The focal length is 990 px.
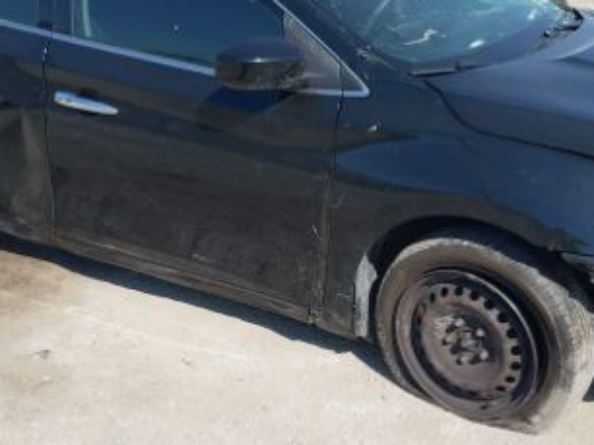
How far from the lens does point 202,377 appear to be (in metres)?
3.69

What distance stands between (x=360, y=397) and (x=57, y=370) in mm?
1133

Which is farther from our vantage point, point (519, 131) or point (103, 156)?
point (103, 156)

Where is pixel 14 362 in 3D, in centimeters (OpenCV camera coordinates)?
(-107, 52, 379)

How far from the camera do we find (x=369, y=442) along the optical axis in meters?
3.34

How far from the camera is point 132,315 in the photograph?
4126 millimetres

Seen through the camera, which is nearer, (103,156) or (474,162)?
(474,162)

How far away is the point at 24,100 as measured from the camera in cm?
389

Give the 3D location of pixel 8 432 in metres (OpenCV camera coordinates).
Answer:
(-0.97, 0.70, 3.38)

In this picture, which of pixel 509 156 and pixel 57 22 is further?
pixel 57 22

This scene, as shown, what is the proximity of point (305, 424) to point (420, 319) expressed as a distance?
20.9 inches

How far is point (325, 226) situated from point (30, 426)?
3.96ft

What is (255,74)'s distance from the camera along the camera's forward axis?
125 inches

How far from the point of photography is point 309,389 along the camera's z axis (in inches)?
143

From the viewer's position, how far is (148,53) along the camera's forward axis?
11.8ft

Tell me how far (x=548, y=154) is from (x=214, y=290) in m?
1.40

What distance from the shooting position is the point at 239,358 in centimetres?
382

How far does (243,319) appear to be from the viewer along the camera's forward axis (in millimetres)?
4095

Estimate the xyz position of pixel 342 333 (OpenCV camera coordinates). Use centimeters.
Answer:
(16, 39, 358)

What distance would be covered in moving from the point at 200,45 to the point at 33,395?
1.38m

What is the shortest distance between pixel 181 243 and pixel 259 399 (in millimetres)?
647
